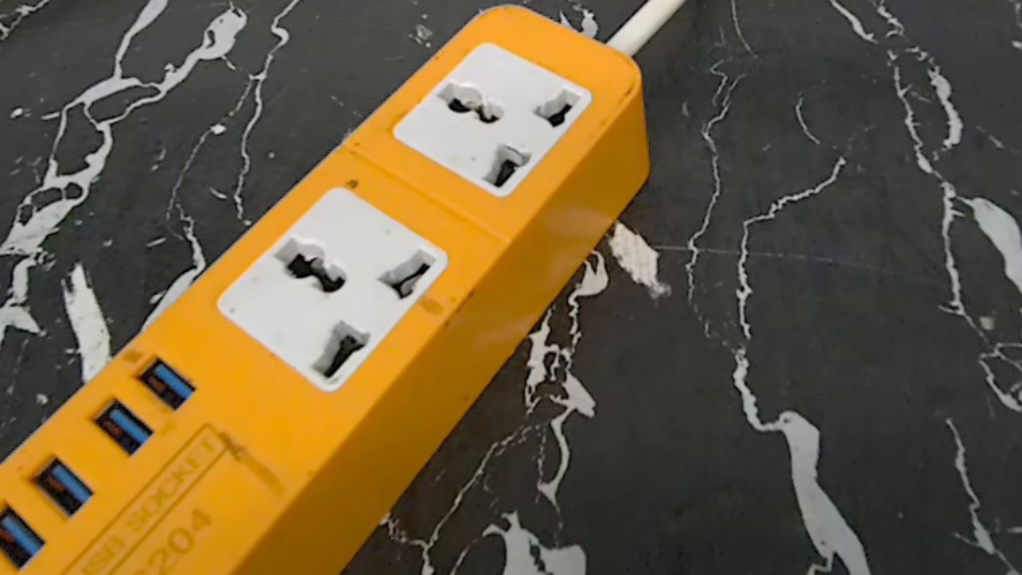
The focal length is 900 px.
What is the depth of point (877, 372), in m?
0.197
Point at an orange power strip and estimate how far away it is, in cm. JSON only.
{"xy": [189, 501], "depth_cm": 15.2}
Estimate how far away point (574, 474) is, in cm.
18.6
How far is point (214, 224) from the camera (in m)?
0.230
